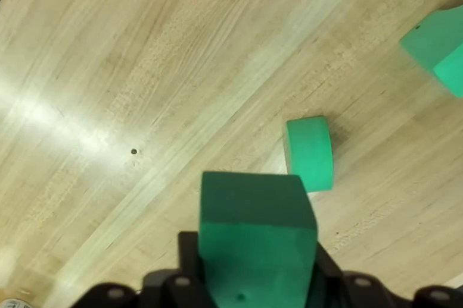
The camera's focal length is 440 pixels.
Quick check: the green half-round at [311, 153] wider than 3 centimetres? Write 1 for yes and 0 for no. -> 1
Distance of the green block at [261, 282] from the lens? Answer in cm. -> From the lens, the green block at [261, 282] is about 14.7 centimetres away.
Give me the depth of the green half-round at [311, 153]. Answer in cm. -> Measured from the camera, the green half-round at [311, 153] is 41.3 centimetres away.
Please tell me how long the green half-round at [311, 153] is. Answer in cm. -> The real-world length of the green half-round at [311, 153] comes to approximately 7.3 centimetres.
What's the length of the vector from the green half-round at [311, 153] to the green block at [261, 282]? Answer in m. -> The estimated distance from the green block at [261, 282] to the green half-round at [311, 153] is 0.297 metres.
